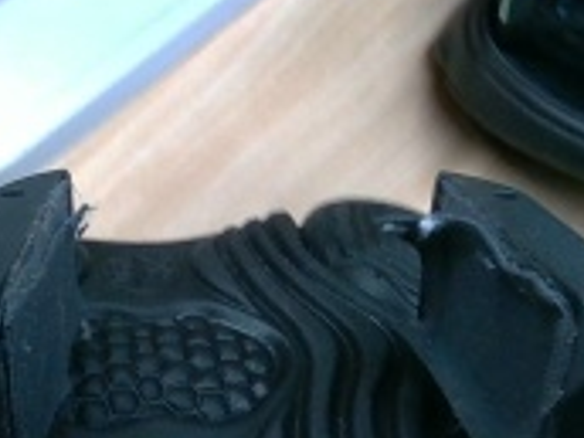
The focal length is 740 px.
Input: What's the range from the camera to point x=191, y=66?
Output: 232 mm or so.
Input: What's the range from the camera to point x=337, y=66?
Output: 244 mm or so.
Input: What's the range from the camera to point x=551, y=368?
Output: 86 mm or so.
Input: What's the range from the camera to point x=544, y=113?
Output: 201 mm or so.
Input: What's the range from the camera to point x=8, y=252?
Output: 86 mm or so.
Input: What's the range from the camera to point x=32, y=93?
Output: 203 mm or so.
